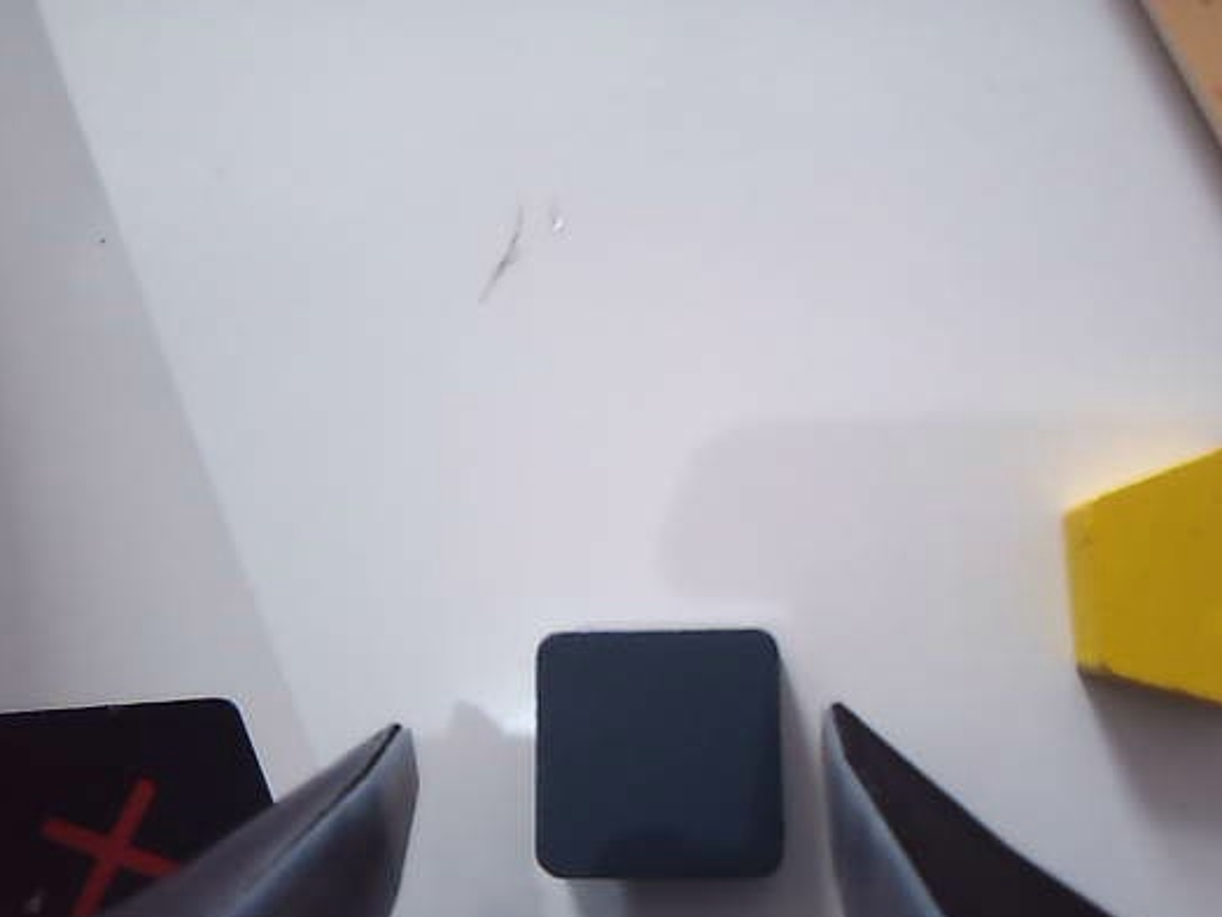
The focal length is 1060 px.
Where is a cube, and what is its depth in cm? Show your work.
Pixel: (658, 752)
Endpoints: (659, 631), (659, 880)
Size in pixels = 880 - 631 = 249 px
Actual size ≈ 3.2 cm
Depth = focal length × actual size / size in pixels = 1060 × 3.2 / 249 = 13.6 cm
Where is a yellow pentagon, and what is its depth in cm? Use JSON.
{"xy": [1213, 577], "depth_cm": 13.5}
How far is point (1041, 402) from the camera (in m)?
0.149
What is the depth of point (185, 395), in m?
0.163
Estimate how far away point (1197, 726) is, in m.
0.144
